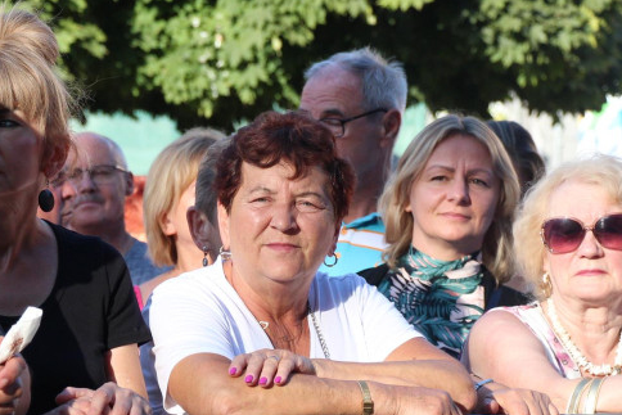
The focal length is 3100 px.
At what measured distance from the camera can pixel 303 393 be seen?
254 inches

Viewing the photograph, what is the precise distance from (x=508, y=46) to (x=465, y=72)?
1689 millimetres

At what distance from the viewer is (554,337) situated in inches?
323

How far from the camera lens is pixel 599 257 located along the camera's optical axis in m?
8.15

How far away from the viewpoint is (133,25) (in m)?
28.6

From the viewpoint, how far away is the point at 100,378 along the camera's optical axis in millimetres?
7518

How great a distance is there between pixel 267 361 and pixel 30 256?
158cm

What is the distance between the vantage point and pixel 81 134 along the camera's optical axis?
13134mm

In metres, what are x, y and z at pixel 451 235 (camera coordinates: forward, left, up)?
(10.20, -0.46, -0.09)

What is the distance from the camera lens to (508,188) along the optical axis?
34.4 ft

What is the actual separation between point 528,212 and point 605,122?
2985 cm

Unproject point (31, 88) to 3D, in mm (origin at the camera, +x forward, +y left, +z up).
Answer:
(8255, 745, 319)

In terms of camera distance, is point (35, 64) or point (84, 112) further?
point (84, 112)

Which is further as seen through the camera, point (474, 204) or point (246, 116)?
point (246, 116)

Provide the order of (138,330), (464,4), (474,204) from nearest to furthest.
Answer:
1. (138,330)
2. (474,204)
3. (464,4)

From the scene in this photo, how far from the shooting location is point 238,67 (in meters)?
27.9

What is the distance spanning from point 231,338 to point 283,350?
142mm

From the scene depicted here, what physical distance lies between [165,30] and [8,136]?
67.2ft

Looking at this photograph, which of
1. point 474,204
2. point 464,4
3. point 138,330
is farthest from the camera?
point 464,4

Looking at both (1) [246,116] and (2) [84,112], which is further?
(1) [246,116]

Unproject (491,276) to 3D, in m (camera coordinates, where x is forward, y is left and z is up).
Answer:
(10.40, -0.60, -0.23)

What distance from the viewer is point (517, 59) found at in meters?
28.8

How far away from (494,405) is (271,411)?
0.75 m
